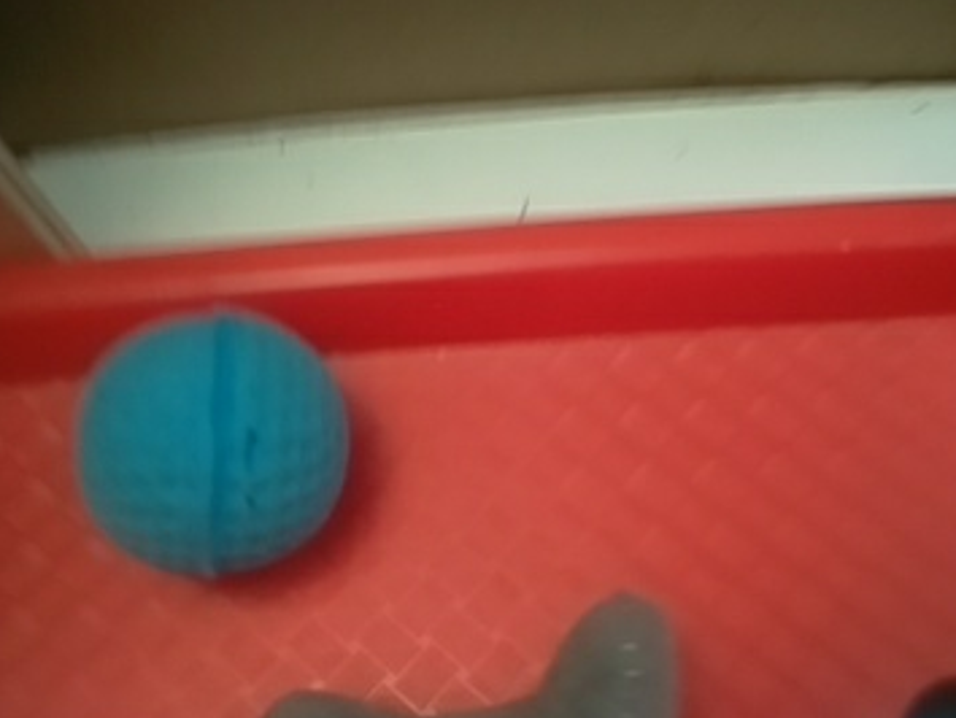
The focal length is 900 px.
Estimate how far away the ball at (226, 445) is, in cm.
15.0
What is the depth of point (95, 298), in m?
0.167
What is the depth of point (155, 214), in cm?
19.9
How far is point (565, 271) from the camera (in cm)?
17.1
